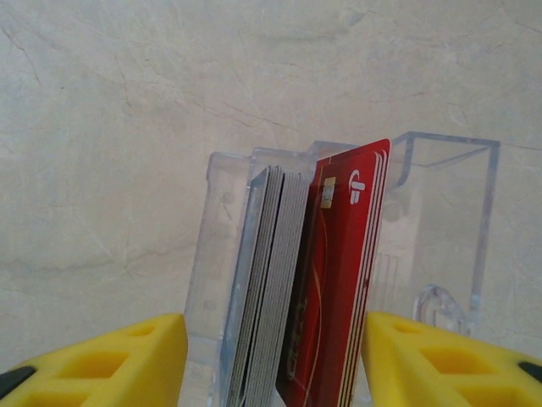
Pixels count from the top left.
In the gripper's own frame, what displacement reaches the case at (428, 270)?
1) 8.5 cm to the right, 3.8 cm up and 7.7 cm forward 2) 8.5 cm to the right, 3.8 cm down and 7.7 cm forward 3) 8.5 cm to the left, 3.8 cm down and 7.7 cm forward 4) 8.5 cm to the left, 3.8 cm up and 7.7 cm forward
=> 2) 8.5 cm to the right, 3.8 cm down and 7.7 cm forward
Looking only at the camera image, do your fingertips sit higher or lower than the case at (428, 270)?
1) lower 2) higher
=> 1) lower
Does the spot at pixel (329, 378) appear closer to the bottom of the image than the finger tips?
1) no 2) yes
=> 2) yes
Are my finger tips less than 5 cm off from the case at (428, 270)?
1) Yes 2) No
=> 2) No
